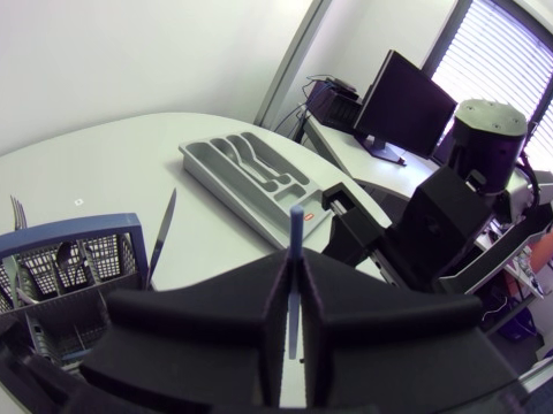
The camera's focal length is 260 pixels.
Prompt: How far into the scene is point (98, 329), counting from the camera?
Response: 26.5 cm.

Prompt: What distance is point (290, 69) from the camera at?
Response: 88.2 cm.

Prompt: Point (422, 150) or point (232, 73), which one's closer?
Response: Point (232, 73).

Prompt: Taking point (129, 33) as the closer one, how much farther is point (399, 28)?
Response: 108.7 cm.

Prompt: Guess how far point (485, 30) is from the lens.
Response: 130.2 cm.

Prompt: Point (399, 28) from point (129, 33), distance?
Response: 203.2 cm.

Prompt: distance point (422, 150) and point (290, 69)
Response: 101.1 cm.

